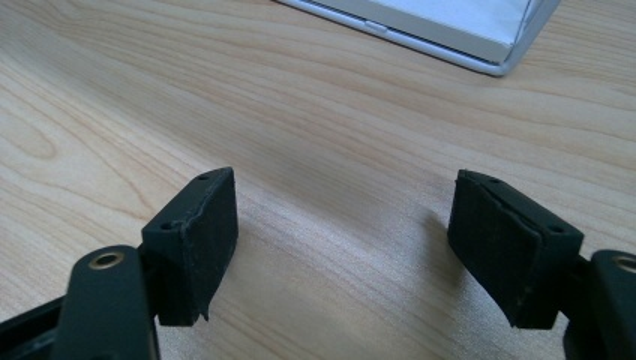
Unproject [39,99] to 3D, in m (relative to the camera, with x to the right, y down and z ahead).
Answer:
(-0.113, -0.032, 0.131)

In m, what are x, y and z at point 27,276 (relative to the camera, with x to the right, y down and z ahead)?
(-0.088, 0.029, 0.098)

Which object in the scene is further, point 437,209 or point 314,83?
point 314,83

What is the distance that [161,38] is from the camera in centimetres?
14.9

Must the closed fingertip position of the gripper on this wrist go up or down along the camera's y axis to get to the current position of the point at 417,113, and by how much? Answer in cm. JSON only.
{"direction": "up", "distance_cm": 3.3}

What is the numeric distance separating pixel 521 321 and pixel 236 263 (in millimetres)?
75

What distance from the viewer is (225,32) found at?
151mm

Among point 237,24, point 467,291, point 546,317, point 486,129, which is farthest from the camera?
point 237,24

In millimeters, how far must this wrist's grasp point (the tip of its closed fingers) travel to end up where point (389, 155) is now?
24

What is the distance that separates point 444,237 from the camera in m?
0.105

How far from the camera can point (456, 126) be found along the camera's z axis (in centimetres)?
12.6

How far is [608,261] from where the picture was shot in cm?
6.0

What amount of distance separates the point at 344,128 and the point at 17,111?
12.9 centimetres

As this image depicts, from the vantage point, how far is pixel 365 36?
0.490ft

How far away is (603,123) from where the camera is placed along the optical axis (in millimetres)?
127

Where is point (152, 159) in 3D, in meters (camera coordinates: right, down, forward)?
(-0.060, -0.007, 0.118)

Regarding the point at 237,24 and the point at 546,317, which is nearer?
the point at 546,317

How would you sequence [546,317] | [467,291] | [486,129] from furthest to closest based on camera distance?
[486,129] → [467,291] → [546,317]

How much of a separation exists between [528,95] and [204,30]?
14.5 centimetres

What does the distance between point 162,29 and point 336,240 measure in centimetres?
12.8

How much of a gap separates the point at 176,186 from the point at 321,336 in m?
0.069

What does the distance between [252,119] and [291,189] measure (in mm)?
34

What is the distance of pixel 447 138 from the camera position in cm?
12.3

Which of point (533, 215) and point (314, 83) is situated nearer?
point (533, 215)

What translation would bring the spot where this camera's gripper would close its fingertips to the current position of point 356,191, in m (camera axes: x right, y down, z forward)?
(0.005, -0.003, 0.000)

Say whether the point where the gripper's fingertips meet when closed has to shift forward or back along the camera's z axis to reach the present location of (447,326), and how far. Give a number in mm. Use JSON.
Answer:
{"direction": "back", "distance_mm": 20}

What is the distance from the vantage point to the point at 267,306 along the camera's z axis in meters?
0.095
